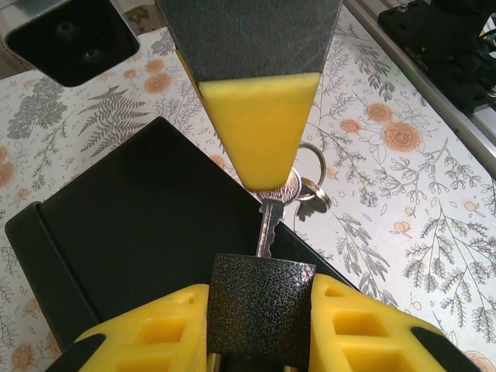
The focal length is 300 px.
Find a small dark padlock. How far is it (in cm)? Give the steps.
Location: (263, 311)
Edge pixels: (255, 357), (265, 258)
Size in pixels = sqrt((265 - 255)^2 + (357 - 258)^2) = 100 px
Actual size: about 2.7 cm
Distance = focal length * actual size / size in pixels = 300 * 2.7 / 100 = 8.1 cm
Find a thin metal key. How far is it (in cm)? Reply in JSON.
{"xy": [267, 226], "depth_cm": 10.3}
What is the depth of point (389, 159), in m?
0.318
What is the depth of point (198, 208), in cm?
13.0
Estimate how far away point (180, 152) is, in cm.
14.6
